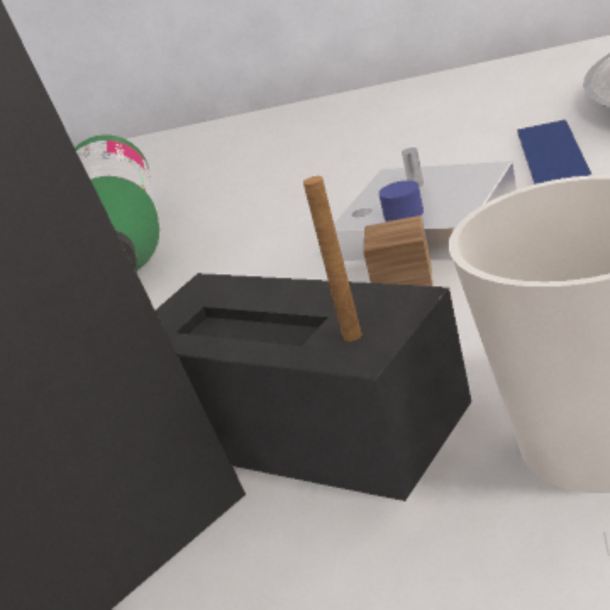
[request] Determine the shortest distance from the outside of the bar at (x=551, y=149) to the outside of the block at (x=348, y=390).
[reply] About 19.0 cm.
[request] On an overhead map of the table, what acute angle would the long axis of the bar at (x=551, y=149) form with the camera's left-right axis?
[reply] About 86°.
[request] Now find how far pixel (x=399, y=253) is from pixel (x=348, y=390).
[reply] About 15.8 cm.
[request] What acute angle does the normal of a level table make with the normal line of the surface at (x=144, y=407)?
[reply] About 77°.
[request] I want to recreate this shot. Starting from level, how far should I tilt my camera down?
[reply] About 27°.
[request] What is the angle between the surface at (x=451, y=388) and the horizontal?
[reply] About 90°.
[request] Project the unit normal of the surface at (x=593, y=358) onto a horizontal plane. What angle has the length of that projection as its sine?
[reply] About 83°.
